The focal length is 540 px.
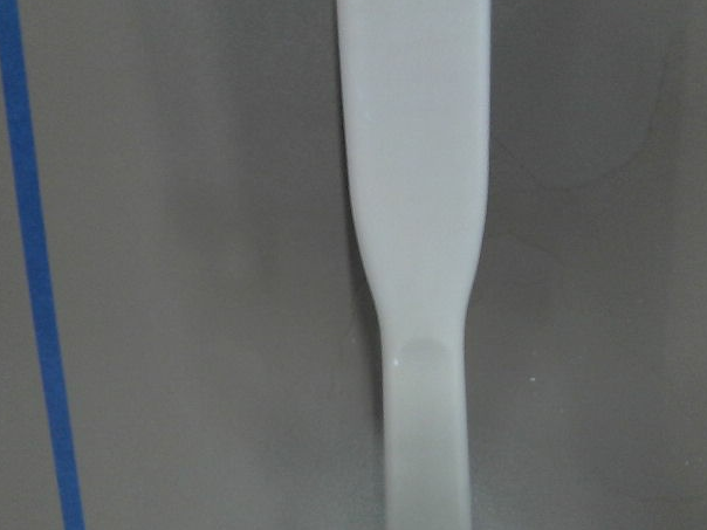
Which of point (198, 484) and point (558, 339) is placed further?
point (198, 484)

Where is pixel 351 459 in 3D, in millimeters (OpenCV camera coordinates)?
(-1, 82, 227)

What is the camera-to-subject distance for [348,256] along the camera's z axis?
0.686 ft

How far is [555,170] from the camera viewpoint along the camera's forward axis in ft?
0.65

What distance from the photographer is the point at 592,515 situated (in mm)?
224

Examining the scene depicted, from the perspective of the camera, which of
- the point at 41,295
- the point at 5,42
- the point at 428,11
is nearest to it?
the point at 428,11

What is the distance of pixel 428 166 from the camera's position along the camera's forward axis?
18.8 cm

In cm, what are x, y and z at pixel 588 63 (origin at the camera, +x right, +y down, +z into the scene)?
(8.1, -7.0, 18.8)

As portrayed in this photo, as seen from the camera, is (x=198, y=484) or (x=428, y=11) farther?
(x=198, y=484)

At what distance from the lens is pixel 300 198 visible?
206 mm

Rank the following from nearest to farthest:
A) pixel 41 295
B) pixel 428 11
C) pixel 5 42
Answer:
pixel 428 11 < pixel 5 42 < pixel 41 295

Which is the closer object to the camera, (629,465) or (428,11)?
(428,11)

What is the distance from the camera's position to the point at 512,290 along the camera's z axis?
0.21 meters

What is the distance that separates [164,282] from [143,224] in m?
0.03

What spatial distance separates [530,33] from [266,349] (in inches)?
6.03

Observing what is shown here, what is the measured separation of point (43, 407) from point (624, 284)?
9.60 inches

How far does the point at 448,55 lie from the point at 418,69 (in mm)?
11

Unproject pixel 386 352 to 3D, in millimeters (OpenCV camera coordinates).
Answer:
(12, 33, 200)

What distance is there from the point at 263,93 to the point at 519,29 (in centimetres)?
9.2

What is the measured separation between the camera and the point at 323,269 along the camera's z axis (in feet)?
0.69

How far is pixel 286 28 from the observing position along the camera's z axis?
0.19 m

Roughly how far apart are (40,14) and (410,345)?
0.599 feet

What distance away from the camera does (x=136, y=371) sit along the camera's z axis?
0.23m
